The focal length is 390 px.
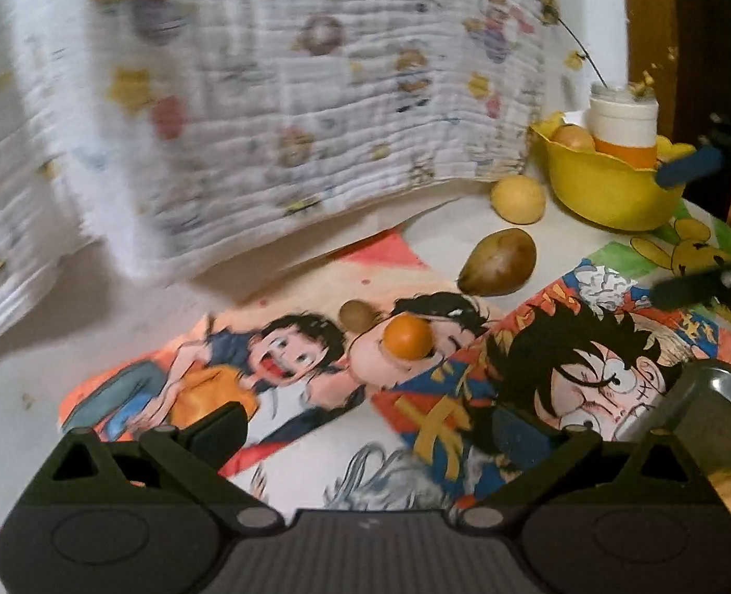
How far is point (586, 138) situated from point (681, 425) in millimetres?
314

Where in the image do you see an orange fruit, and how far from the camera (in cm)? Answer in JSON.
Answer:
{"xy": [407, 337], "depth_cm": 26.3}

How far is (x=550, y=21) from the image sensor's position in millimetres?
352

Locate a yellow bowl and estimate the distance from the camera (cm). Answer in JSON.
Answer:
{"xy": [605, 186], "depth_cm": 33.1}

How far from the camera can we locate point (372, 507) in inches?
7.45

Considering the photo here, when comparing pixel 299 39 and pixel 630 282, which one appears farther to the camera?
pixel 630 282

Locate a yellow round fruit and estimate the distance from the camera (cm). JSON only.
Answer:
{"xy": [517, 199], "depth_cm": 39.0}

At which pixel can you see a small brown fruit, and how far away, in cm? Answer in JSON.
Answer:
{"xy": [356, 316], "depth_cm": 29.9}

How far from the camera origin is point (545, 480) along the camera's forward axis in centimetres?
6.9

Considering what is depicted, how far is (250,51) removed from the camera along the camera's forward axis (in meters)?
0.213

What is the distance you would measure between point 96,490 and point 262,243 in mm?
227

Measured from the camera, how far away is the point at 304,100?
253 millimetres

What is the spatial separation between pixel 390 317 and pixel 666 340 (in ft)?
0.782

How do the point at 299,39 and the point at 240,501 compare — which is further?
the point at 299,39

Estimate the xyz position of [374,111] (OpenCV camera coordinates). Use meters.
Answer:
(0.007, -0.152, 0.289)

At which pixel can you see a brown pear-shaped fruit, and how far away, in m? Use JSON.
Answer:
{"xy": [497, 262], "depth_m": 0.296}

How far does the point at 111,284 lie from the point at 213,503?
0.891ft

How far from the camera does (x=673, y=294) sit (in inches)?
5.55

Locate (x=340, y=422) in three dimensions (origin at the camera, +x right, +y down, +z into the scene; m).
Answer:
(-0.016, 0.080, 0.237)

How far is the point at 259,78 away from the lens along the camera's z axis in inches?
8.87

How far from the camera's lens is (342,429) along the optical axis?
0.232 meters

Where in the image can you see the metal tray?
(725, 399)
